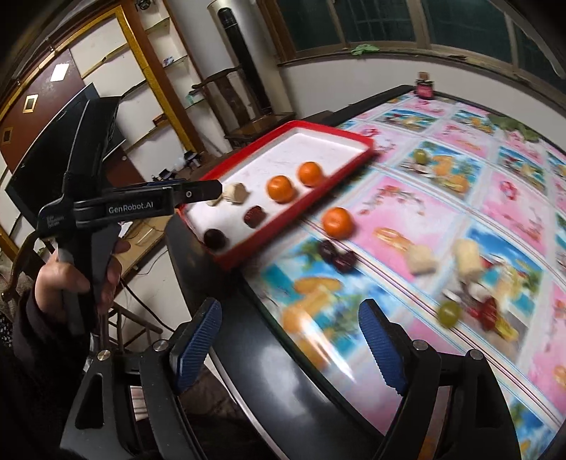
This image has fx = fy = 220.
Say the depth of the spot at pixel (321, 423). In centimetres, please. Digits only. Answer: 12.8
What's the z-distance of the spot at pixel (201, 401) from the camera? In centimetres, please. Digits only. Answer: 31.9
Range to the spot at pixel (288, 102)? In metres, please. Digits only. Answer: 1.799
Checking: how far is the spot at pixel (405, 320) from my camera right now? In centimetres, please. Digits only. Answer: 16.4
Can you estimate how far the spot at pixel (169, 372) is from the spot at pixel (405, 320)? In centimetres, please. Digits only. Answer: 18.1
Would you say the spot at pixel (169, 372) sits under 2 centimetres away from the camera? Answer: no
